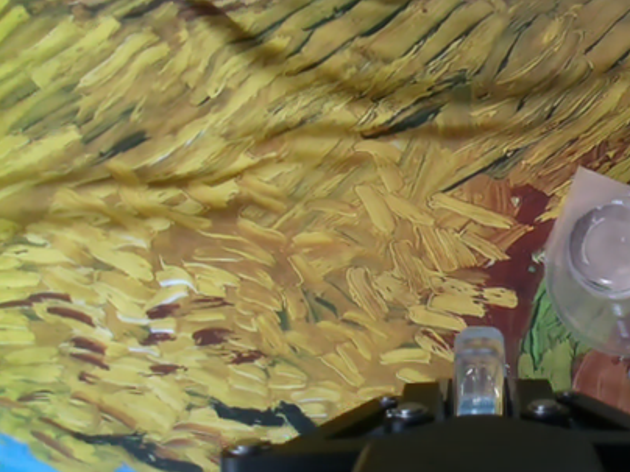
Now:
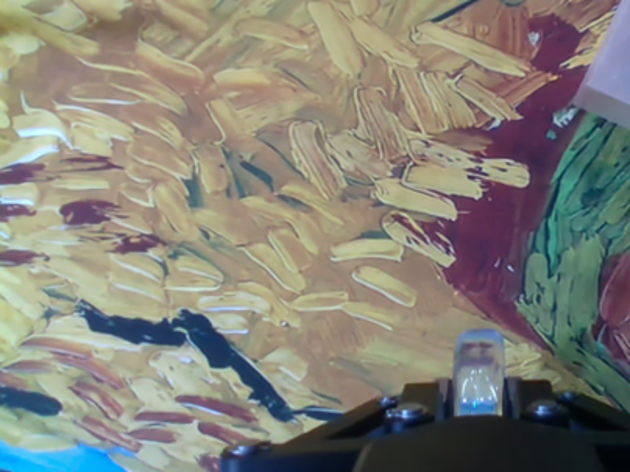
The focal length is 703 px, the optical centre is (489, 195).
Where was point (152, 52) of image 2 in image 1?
[248, 224]
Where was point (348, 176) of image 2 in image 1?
[389, 304]
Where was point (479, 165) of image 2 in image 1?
[481, 293]
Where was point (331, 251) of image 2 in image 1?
[380, 357]
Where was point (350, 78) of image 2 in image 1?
[386, 235]
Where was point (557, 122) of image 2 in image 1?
[535, 259]
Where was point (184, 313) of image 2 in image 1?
[282, 404]
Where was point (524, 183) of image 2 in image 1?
[514, 304]
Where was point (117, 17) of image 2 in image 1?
[224, 205]
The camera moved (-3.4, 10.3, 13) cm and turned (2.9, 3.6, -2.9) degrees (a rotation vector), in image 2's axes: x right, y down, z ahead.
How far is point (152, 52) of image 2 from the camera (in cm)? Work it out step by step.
Match in image 1: (248, 224)
Lens distortion: small
Without the rotation = (248, 224) rotated by (-2.9, -3.6, 2.9) degrees = (195, 247)
Shift in y = 247 - 52 = 195 px
Pixels from centre = 247 - 195 = 52 px
Depth = (focal length * move down - pixels from centre * move ahead) / shift = (703 * 10.3 - 52 * 13) / 195 = (7240.9 - 676) / 195 = 6564.9 / 195 = 33.7 cm
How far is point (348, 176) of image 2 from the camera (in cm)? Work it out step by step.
Match in image 1: (389, 304)
Lens distortion: small
Without the rotation = (389, 304) rotated by (-2.9, -3.6, 2.9) degrees = (336, 336)
Shift in y = 336 - 176 = 160 px
Pixels from centre = 336 - 195 = 141 px
Depth = (focal length * move down - pixels from centre * move ahead) / shift = (703 * 10.3 - 141 * 13) / 160 = (7240.9 - 1833) / 160 = 5407.9 / 160 = 33.8 cm
